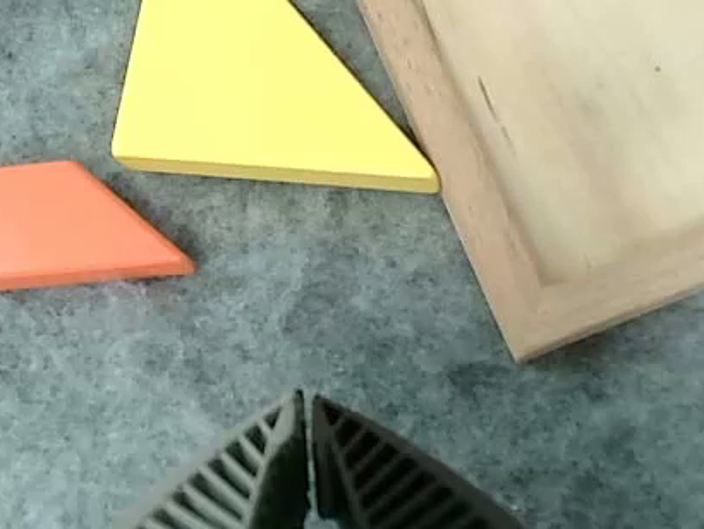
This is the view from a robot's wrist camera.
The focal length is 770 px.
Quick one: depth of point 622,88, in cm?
15.4cm.
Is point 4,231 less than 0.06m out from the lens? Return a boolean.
False
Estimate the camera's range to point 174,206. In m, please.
0.158m.
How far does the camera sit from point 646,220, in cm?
14.6cm.
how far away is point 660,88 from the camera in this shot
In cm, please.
15.3cm.
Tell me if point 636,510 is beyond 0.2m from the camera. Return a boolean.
False
